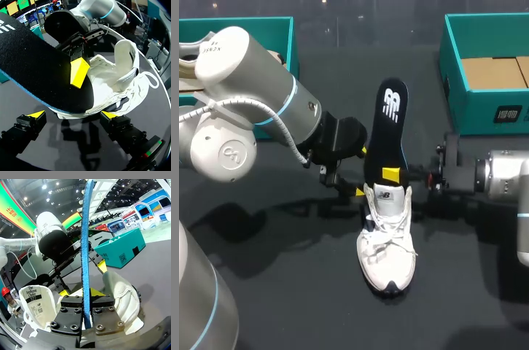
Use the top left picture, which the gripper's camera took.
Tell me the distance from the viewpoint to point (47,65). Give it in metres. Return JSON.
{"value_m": 0.070}

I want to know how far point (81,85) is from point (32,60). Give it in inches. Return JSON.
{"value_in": 2.9}

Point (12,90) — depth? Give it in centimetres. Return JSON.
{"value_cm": 23.0}

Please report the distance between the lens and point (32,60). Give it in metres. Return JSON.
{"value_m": 0.055}

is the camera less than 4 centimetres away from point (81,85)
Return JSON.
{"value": false}

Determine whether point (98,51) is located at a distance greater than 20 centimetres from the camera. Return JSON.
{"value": true}

